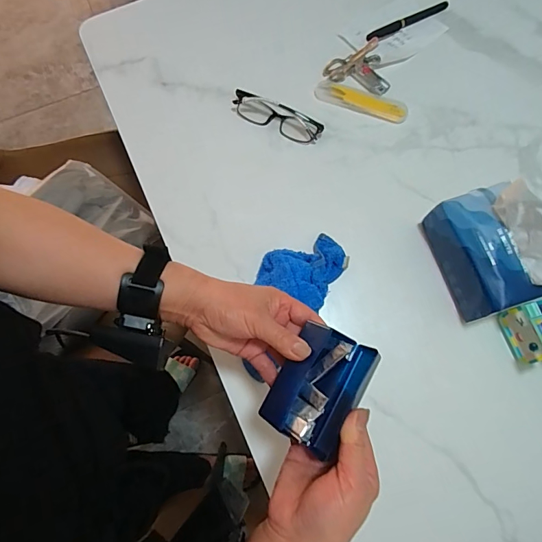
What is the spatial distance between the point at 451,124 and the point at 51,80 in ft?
4.784

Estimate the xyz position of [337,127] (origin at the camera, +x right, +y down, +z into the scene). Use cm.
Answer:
(9.4, -20.8, 57.1)

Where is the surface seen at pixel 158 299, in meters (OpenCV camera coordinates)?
(-0.097, 0.024, 0.338)

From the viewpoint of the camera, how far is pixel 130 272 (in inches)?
13.20

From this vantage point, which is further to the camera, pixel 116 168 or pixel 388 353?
pixel 116 168

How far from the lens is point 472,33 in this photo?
2.040 ft

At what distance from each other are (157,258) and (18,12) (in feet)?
5.810

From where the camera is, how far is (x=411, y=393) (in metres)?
0.477

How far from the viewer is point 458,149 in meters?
0.566

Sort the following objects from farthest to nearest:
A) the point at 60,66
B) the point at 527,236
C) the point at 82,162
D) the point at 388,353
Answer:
the point at 60,66, the point at 82,162, the point at 388,353, the point at 527,236

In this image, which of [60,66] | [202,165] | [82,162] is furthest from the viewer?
[60,66]

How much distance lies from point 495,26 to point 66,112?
1353 millimetres

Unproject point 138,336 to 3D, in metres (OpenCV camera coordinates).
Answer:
(-0.118, 0.057, 0.350)

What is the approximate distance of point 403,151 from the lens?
564mm

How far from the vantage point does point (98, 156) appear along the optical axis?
82.9 cm

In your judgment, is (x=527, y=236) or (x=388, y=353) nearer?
(x=527, y=236)

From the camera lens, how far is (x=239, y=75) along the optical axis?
593mm

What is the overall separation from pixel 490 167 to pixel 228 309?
1.450ft

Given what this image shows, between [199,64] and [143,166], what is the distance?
0.601ft

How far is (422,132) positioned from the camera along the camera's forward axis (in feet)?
1.870

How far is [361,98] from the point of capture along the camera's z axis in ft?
1.884

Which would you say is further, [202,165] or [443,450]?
[202,165]

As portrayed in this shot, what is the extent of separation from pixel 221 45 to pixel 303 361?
20.12 inches
